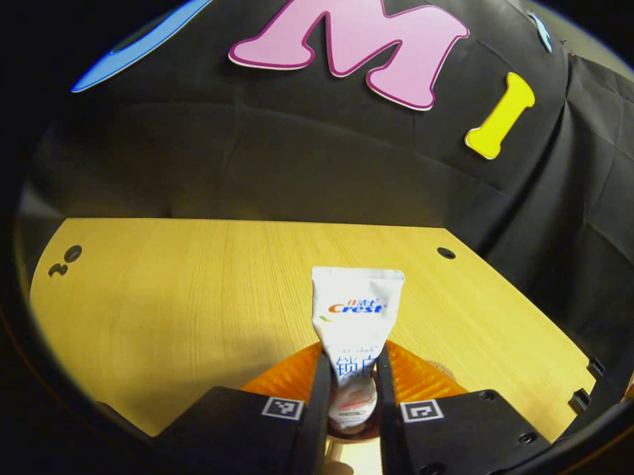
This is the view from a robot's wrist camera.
(1) How far back from the lens is the spot at pixel (391, 100) (inches)? A rough figure will do.
Solution: around 12 in
(2) Range to the spot at pixel (423, 222) (inches)? A rough figure will do.
Solution: around 23 in
(3) From the camera, how far is the spot at pixel (416, 199) (inches)? A rough figure will do.
Solution: around 20 in
(4) Could you check which is nearer to the camera, the spot at pixel (216, 241) or the spot at pixel (380, 301)?
Solution: the spot at pixel (380, 301)
(5) From the camera, how far is the spot at pixel (391, 116) (inches)? A rough figure will do.
Solution: around 13 in
(6) Tell me how far into the scene the spot at pixel (482, 379) sits, measured from the camera. Report lengths in inches. A rough figure will do.
Solution: around 8 in
